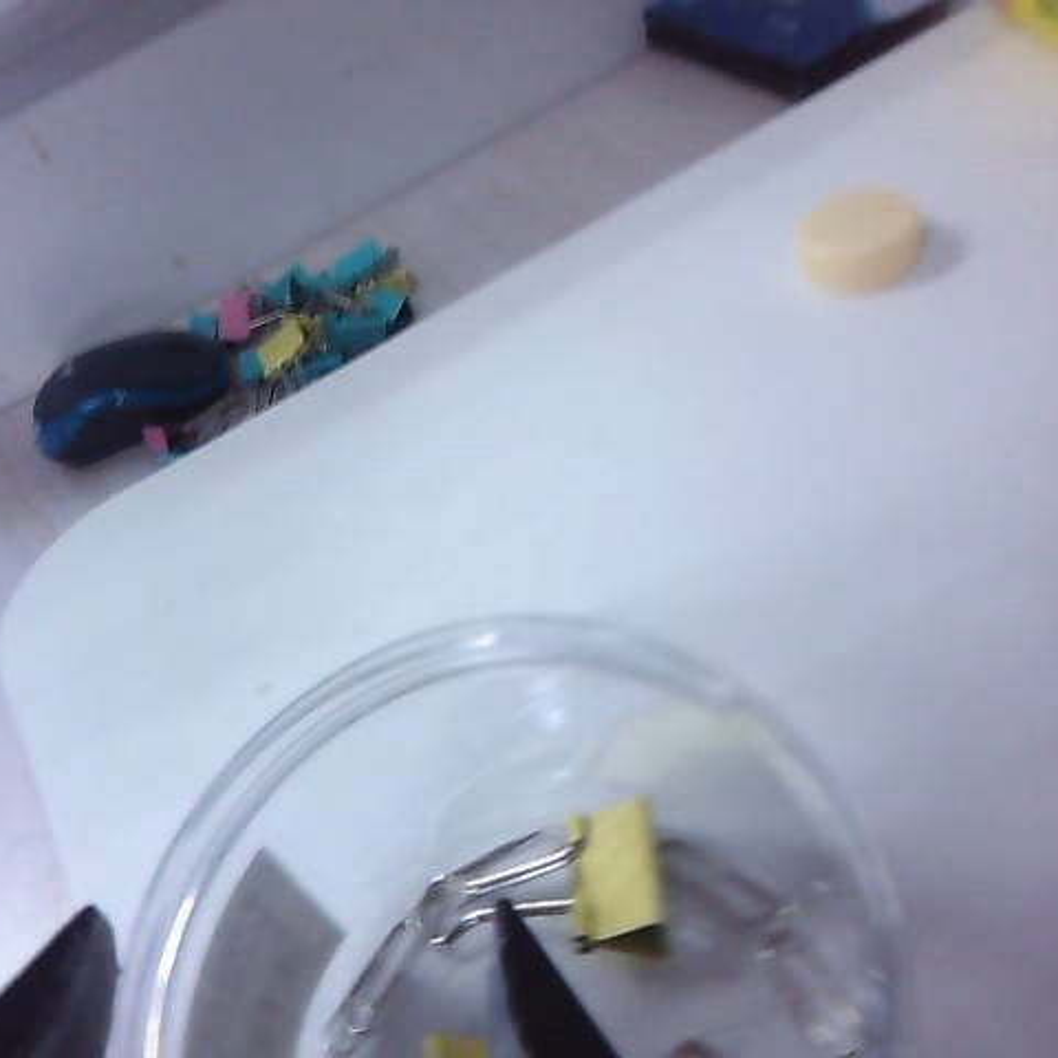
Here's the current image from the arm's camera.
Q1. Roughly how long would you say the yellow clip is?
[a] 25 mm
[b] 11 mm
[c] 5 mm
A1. [a] 25 mm

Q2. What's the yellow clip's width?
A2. 16 mm

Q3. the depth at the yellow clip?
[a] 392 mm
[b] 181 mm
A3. [b] 181 mm

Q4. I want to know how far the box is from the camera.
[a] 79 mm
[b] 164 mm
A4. [b] 164 mm

